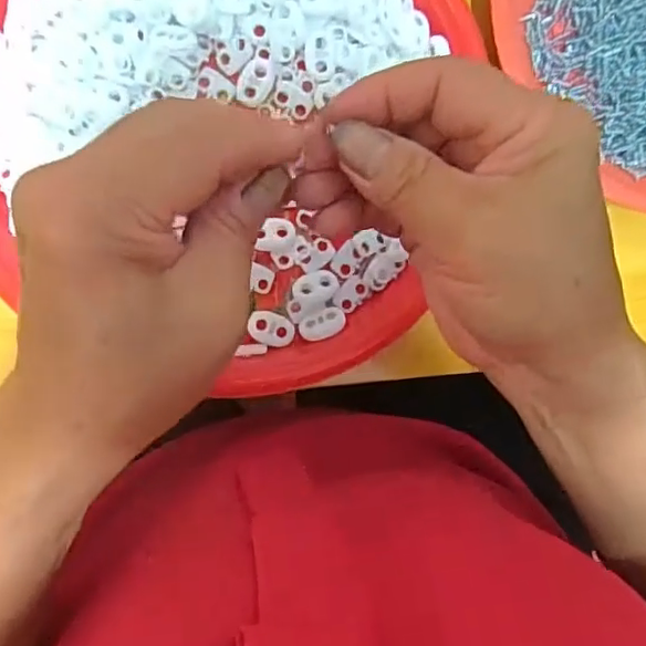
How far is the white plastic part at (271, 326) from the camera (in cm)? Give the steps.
Edges: (247, 329), (295, 329)
Physical size ≈ 2.2 cm
Size in pixels = 295 − 247 = 48 px
Focal length ≈ 630 px
Distance = focal length × physical size ÷ size in pixels = 630 × 2.2 ÷ 48 = 28.9 cm
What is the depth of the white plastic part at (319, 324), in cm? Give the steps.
Edges: (300, 335), (344, 314)
Physical size ≈ 2.3 cm
Size in pixels = √((344 − 300)² + (335 − 314)²) = 49 px
Distance = focal length × physical size ÷ size in pixels = 630 × 2.3 ÷ 49 = 29.6 cm
